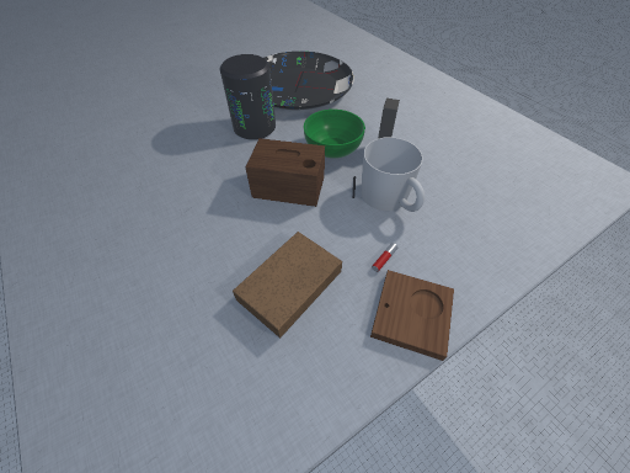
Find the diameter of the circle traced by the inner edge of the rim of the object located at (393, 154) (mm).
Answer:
72
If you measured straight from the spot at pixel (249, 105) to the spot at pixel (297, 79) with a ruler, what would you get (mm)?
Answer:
221
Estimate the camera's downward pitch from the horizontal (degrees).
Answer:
52
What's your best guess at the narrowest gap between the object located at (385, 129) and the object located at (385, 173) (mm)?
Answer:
52
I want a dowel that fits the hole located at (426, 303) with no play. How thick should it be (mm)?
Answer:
35
